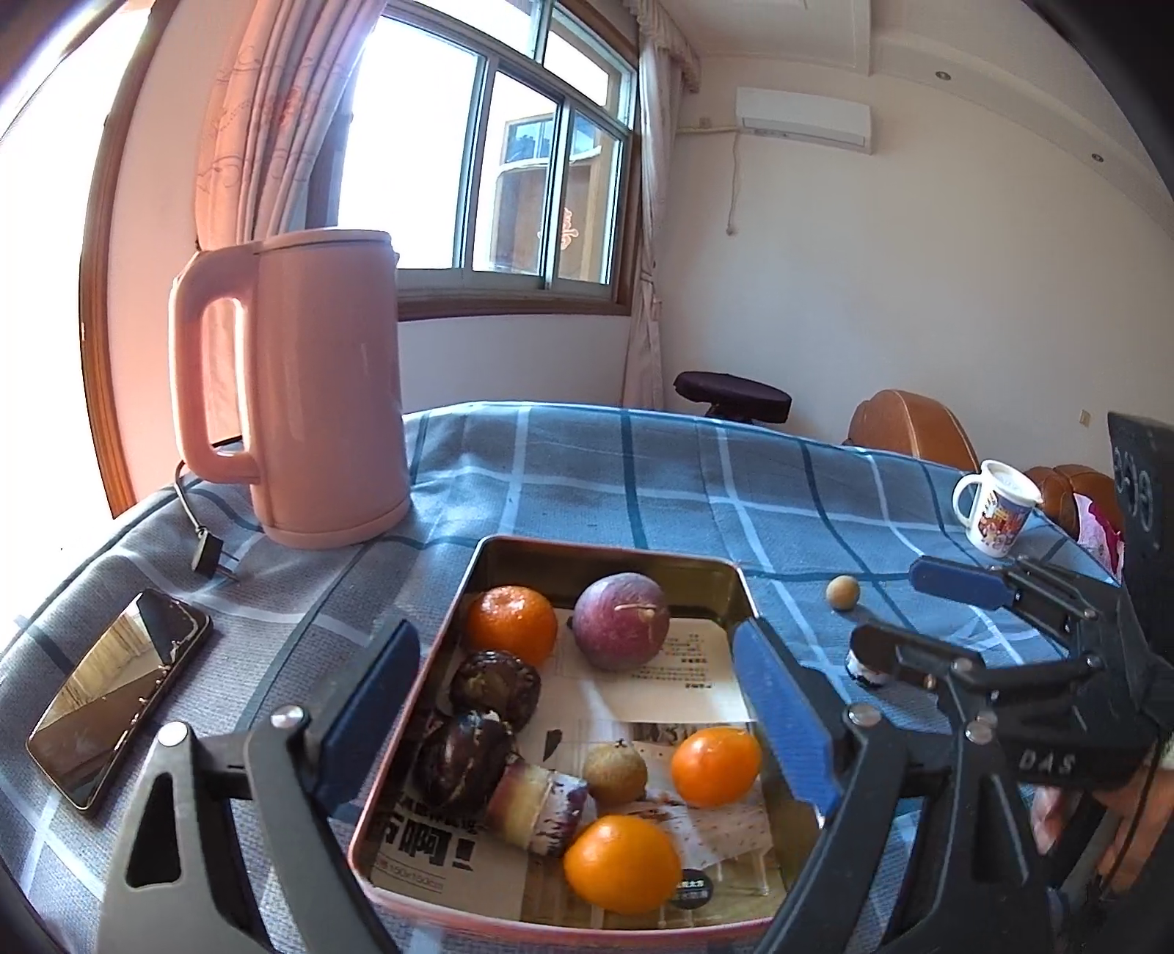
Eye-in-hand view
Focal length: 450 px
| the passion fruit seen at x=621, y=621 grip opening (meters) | 0.048 |
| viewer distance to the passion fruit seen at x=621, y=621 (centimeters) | 20.4 |
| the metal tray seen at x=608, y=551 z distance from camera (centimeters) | 25.2 |
